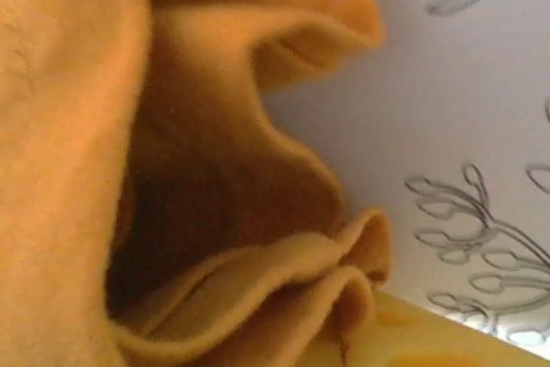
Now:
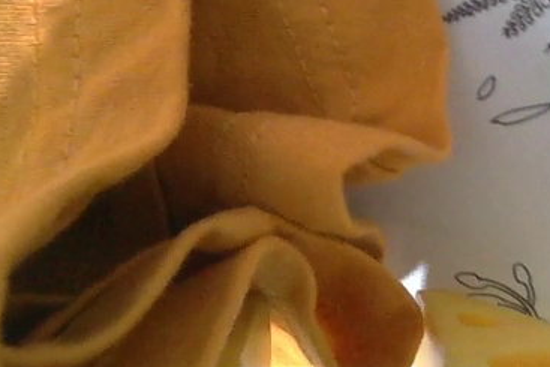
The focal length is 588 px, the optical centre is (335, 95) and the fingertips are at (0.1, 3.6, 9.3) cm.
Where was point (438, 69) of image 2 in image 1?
out of view
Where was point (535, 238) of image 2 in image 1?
[484, 134]
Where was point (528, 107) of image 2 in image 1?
out of view
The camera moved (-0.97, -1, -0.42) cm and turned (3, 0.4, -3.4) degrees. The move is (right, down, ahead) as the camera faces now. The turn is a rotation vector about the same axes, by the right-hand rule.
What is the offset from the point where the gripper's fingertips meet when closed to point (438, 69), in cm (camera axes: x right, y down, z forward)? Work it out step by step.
Same point in image 1: out of view, so can't triangulate
Estimated depth ≈ 8.2 cm
Right of the camera = (x − centre x) × depth ÷ focal length = (438 − 335) × 8.2 ÷ 588 = 1.4 cm
Down from the camera = (y − centre y) × depth ÷ focal length = (69 − 95) × 8.2 ÷ 588 = -0.4 cm
From the fingertips = (right, down, depth) − fingertips = (1.4, -0.4, 8.2) − (0.1, 3.6, 9.3) = (1.3, -4.0, -1.1) cm
Would the fingertips close on that exact spot? no
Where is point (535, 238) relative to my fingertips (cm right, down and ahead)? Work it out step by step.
Same point in image 1: (484, 134)
Lens distortion: small
Corrected for the turn = (484, 134) rotated by (-3, -0.4, 3.4) degrees = (477, 174)
Disparity in y = 174 − 238 = -64 px
Pixels from centre = 174 − 95 = 79 px
Depth = (focal length × move down − pixels from centre × move ahead) ÷ disparity = (588 × (-1) − 79 × (-0.42)) ÷ (-64) = (-588 − (-33.18)) ÷ (-64) = -554.82 ÷ (-64) = 8.7 cm
Right of the camera = (x − centre x) × depth ÷ focal length = (535 − 335) × 8.7 ÷ 588 = 3.0 cm
Down from the camera = (y − centre y) × depth ÷ focal length = (238 − 95) × 8.7 ÷ 588 = 2.1 cm
From the fingertips = (right, down, depth) − fingertips = (3.0, 2.1, 8.7) − (0.1, 3.6, 9.3) = (2.9, -1.5, -0.6) cm
Would the fingertips close on that exact spot? maybe
